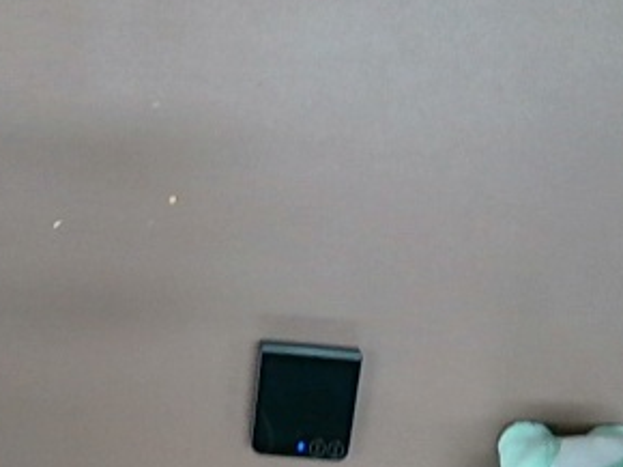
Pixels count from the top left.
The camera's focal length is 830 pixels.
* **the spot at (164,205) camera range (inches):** 22
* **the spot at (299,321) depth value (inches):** 23
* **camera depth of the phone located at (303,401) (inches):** 23
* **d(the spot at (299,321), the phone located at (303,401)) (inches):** 2
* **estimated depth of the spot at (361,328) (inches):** 23
